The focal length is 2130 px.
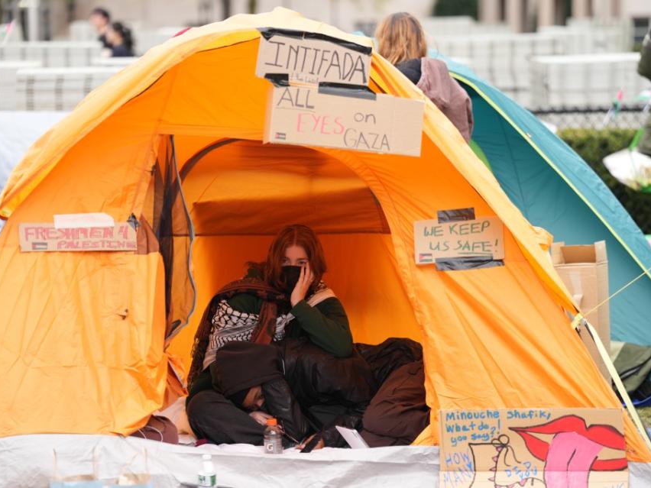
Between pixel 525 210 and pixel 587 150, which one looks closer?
pixel 525 210

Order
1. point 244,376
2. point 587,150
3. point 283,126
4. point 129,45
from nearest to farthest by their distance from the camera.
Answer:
1. point 283,126
2. point 244,376
3. point 587,150
4. point 129,45

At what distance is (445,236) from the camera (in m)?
8.06

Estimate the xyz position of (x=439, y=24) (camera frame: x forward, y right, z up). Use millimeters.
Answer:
(39848, 2136, 4114)

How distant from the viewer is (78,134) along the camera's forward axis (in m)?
7.58

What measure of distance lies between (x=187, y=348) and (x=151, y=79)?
3961 mm

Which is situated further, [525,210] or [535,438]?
[525,210]

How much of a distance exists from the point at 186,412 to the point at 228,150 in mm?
2088

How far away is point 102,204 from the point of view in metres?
8.08

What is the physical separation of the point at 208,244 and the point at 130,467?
3945mm

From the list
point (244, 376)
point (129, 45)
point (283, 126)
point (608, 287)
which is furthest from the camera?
point (129, 45)

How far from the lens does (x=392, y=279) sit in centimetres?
1114

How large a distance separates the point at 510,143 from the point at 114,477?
5162 mm

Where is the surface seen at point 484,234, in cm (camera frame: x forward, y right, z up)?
(800, 59, 4)

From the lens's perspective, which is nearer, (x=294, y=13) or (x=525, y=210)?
(x=294, y=13)

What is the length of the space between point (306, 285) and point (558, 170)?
93.3 inches

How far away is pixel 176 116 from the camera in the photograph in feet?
28.5

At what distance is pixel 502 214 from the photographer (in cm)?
768

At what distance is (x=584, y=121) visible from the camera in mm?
19380

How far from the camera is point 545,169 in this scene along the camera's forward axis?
11.9m

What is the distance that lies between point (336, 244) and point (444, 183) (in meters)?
3.28

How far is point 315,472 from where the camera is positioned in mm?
7875

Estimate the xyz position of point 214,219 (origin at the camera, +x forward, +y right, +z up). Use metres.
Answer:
(11.31, -0.59, 0.13)
